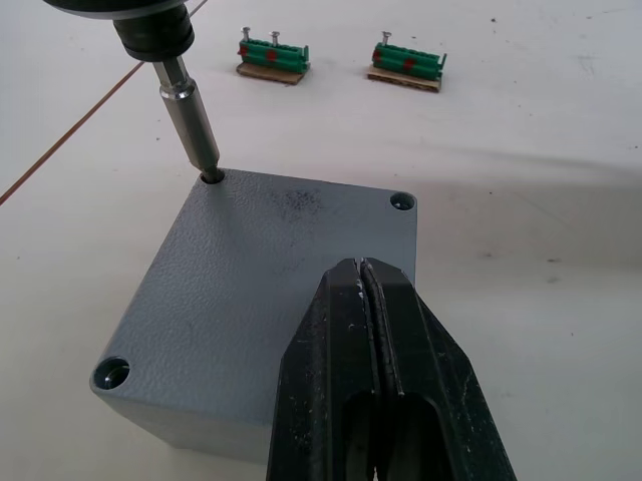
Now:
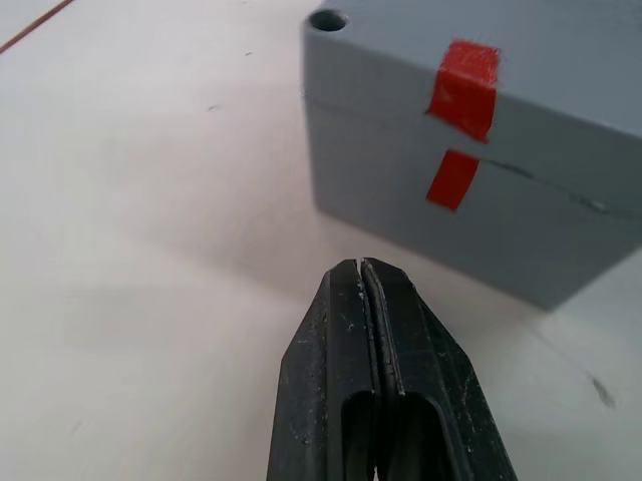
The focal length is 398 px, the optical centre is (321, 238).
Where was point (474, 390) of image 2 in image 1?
on the gripper
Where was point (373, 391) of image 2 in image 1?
on the gripper
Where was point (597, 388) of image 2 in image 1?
out of view
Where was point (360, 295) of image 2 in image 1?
on the gripper
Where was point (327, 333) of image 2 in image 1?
on the gripper
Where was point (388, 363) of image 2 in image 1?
on the gripper
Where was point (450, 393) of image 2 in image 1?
on the gripper
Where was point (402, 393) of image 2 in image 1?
on the gripper
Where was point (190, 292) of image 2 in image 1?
out of view
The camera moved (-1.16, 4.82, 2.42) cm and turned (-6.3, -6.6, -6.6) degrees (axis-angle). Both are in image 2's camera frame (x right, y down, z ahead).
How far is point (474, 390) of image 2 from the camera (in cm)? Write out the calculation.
Same point in image 1: it moves with the camera, so can't triangulate
Depth ≈ 6.0 cm
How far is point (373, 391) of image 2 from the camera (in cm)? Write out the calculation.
Same point in image 1: it moves with the camera, so can't triangulate
Depth ≈ 5.8 cm
